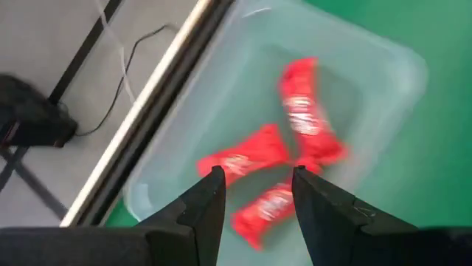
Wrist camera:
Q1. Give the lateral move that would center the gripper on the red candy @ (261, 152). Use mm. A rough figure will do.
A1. Should be 9 mm right.

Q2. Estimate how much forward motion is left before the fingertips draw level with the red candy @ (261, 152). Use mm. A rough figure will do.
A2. 83 mm or so.

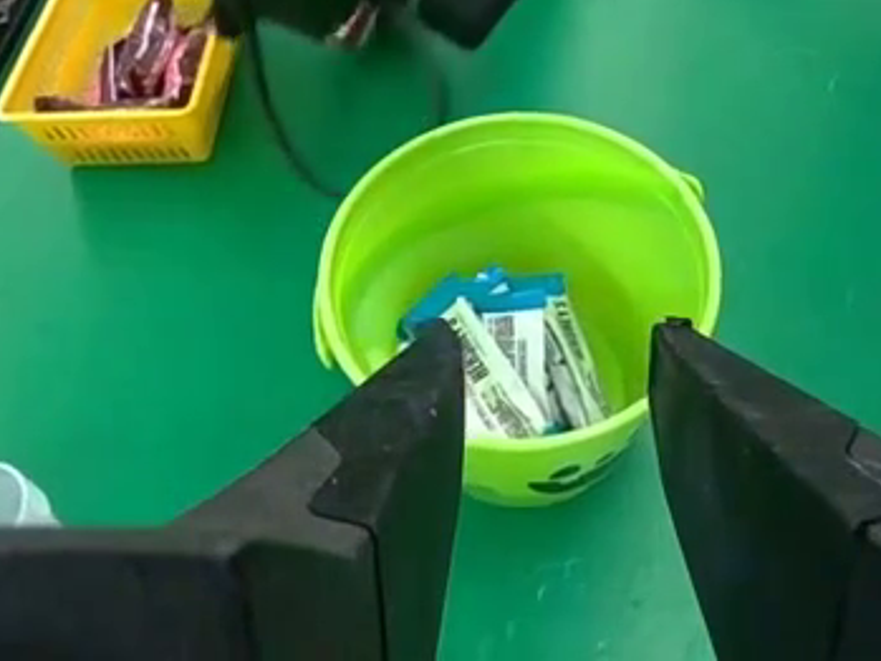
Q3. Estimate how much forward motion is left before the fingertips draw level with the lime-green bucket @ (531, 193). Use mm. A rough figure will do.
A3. 258 mm or so.

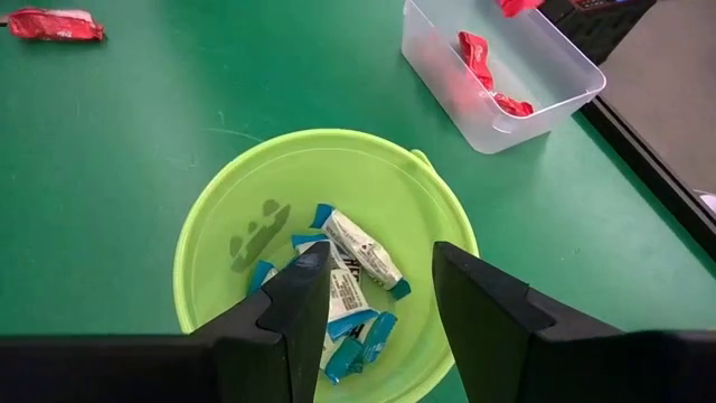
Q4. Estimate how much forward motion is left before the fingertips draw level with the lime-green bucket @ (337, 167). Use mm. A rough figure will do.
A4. 125 mm or so.

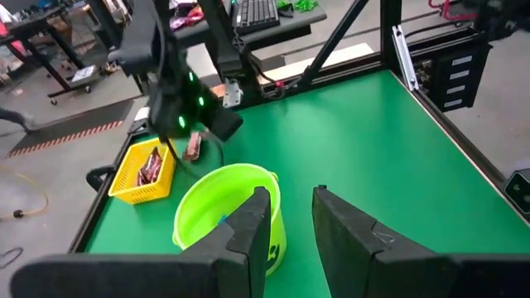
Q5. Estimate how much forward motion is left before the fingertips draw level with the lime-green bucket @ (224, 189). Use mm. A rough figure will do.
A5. 283 mm or so.

